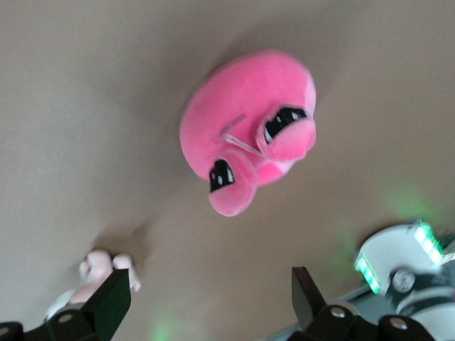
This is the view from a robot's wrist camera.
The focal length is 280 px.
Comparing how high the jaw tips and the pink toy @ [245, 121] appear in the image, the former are lower.
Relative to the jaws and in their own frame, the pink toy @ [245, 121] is 1.1 in to the right, 3.8 in up and 5.2 in forward.
